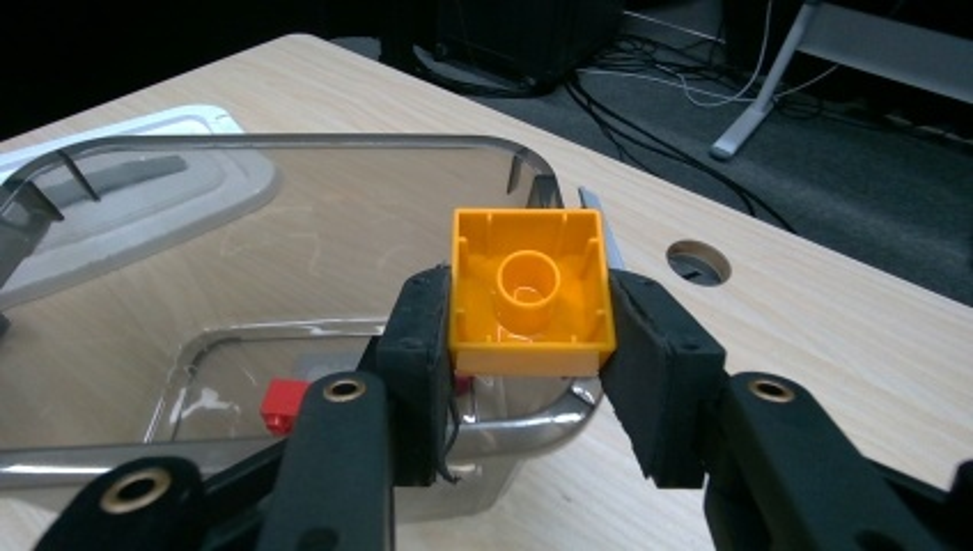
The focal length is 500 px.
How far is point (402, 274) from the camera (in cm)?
30.6
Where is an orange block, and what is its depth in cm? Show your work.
Position in the image: (531, 324)
Edges: (532, 210), (532, 375)
Span in pixels = 375 - 210 = 165 px
True span ≈ 3.5 cm
Depth = focal length · true span / span in pixels = 500 · 3.5 / 165 = 10.6 cm
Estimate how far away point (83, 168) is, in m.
0.229
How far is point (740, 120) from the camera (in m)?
1.714
